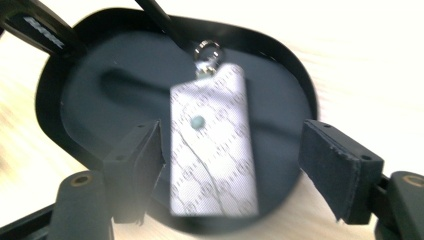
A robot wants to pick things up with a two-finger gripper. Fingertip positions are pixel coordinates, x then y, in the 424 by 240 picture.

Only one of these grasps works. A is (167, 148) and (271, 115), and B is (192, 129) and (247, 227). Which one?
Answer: A

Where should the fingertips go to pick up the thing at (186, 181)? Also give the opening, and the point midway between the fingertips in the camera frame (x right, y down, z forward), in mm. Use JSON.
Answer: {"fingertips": [[170, 145], [266, 134]], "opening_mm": 79, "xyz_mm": [2, 16, 170]}

